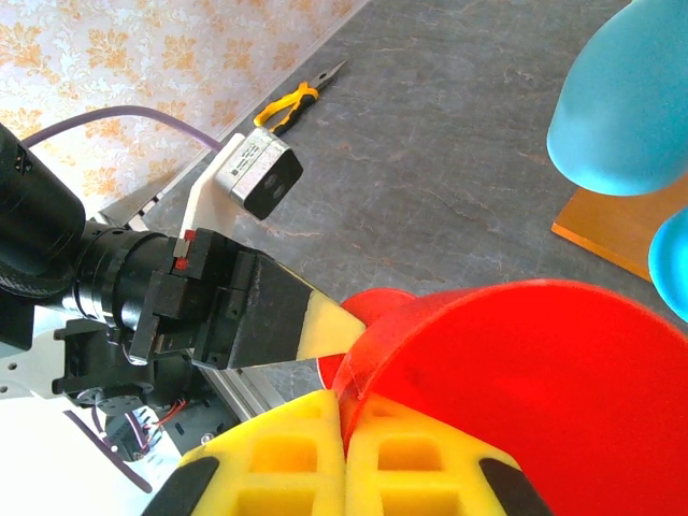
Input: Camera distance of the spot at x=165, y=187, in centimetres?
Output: 64.3 cm.
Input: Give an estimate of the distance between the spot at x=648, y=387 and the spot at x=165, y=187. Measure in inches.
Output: 26.0 in.
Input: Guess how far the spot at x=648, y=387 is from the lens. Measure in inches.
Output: 4.1 in.
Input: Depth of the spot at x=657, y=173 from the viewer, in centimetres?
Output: 23.3 cm.
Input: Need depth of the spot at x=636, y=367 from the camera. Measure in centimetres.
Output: 10.3 cm.
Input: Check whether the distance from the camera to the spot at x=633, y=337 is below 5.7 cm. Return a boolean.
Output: False
